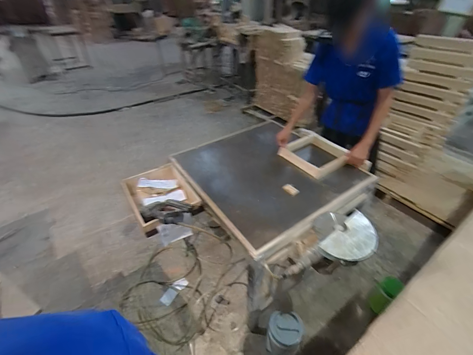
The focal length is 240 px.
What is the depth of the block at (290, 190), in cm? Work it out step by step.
Edge pixels: (284, 185), (297, 194)
True size ≈ 8.0 cm
Size in pixels = √((297 − 284)² + (194 − 185)²) = 16 px
Depth = focal length × true size ÷ size in pixels = 240 × 8.0 ÷ 16 = 120.0 cm
